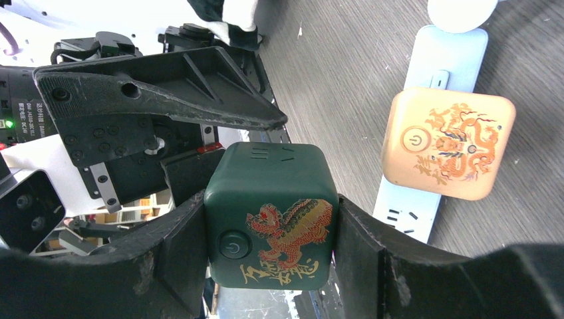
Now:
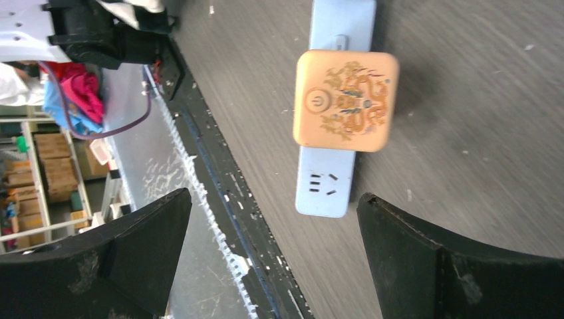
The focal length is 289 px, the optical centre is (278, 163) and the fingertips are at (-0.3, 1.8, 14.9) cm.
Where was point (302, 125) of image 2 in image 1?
[394, 162]
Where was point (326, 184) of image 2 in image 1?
[404, 221]
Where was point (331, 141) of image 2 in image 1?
[424, 182]
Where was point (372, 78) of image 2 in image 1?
[481, 122]
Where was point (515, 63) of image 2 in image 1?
out of view
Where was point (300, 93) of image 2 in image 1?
[397, 130]
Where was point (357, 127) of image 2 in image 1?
[456, 172]
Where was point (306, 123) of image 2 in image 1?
[400, 161]
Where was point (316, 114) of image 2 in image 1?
[412, 153]
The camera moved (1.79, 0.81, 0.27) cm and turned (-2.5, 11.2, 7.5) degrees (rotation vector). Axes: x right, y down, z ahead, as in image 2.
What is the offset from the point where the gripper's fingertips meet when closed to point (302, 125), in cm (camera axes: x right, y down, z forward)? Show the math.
Match in image 1: (394, 162)
Lens distortion: small
Without the rotation = (394, 162) rotated by (2.5, -11.2, -7.5) degrees = (331, 139)
Shift in x = 331 - 302 = 29 px
Pixels from centre = 331 - 278 = 53 px
Depth = (focal length · move right - pixels from centre · move ahead) / shift = (289 · 1.79 - 53 · 0.27) / 29 = (517.31 - 14.31) / 29 = 503 / 29 = 17.3 cm
Right of the camera = (x - centre x) · depth / focal length = (302 - 278) · 17.3 / 289 = 1.4 cm
Down from the camera = (y - centre y) · depth / focal length = (125 - 163) · 17.3 / 289 = -2.3 cm
Offset = (right, down, depth) - fingertips = (1.4, -2.3, 17.3) - (-0.3, 1.8, 14.9) = (1.7, -4.1, 2.4) cm
Between the fingers? no
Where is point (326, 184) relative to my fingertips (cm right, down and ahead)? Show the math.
Match in image 1: (404, 221)
Lens distortion: small, but the parallax is too slight for a reliable depth
Depth ≈ 24.3 cm
Right of the camera = (x - centre x) · depth / focal length = (326 - 278) · 24.3 / 289 = 4.0 cm
Down from the camera = (y - centre y) · depth / focal length = (184 - 163) · 24.3 / 289 = 1.8 cm
Offset = (right, down, depth) - fingertips = (4.0, 1.8, 24.3) - (-0.3, 1.8, 14.9) = (4.3, 0.0, 9.4) cm
Between the fingers? no
